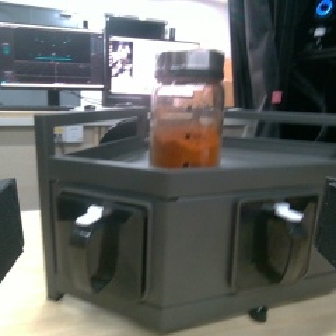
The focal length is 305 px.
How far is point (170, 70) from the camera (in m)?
0.23
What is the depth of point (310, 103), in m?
1.51
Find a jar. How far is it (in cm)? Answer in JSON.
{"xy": [187, 111], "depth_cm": 23.1}
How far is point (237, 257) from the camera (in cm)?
23.8
